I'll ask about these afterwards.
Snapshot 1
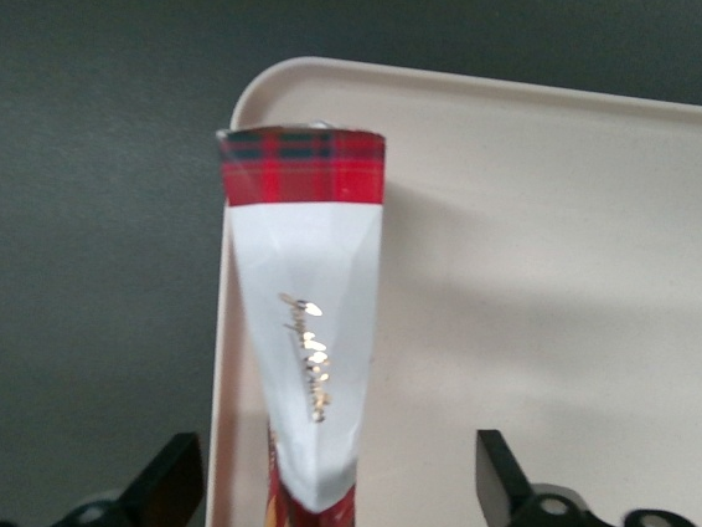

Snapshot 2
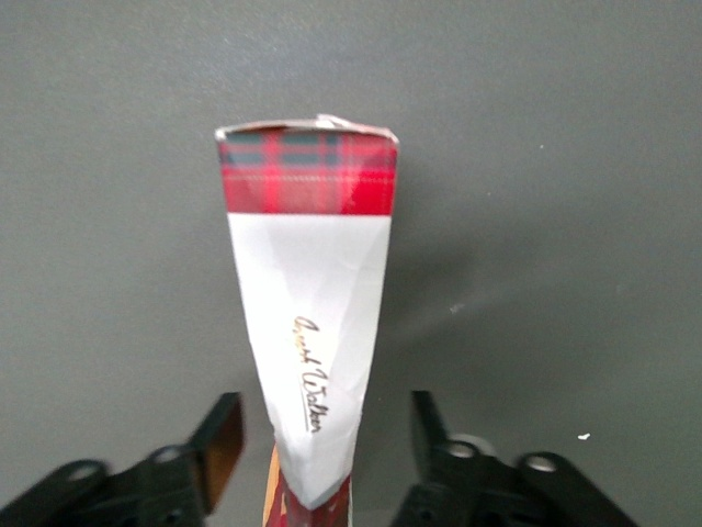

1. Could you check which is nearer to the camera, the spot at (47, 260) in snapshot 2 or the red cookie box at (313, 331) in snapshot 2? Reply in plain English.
Of the red cookie box at (313, 331) in snapshot 2 and the spot at (47, 260) in snapshot 2, the one nearer the lens is the red cookie box at (313, 331) in snapshot 2.
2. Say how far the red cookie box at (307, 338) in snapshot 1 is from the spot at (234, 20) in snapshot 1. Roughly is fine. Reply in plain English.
The straight-line distance between the red cookie box at (307, 338) in snapshot 1 and the spot at (234, 20) in snapshot 1 is 158 millimetres.
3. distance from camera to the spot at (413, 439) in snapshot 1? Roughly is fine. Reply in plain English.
Measured from the camera, the spot at (413, 439) in snapshot 1 is 224 millimetres away.
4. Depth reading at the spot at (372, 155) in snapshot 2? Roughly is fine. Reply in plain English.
The spot at (372, 155) in snapshot 2 has a depth from the camera of 88 millimetres.
